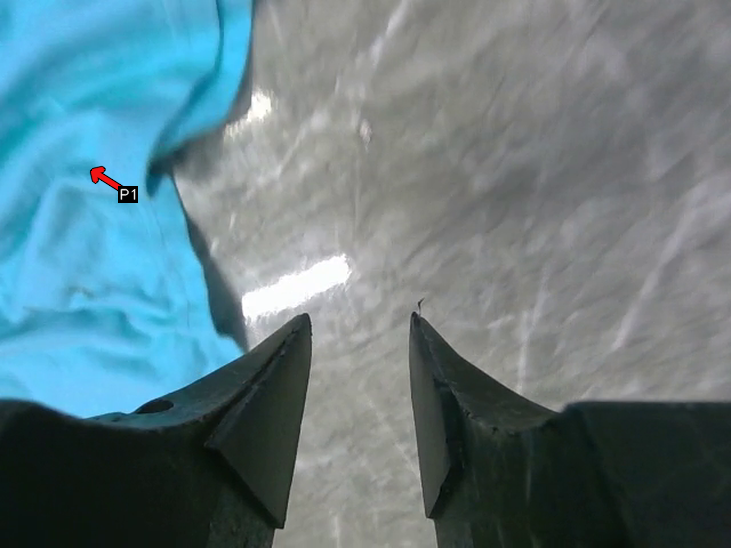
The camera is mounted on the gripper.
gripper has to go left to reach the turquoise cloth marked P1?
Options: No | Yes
Yes
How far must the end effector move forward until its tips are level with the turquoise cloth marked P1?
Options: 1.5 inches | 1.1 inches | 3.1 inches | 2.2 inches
3.1 inches
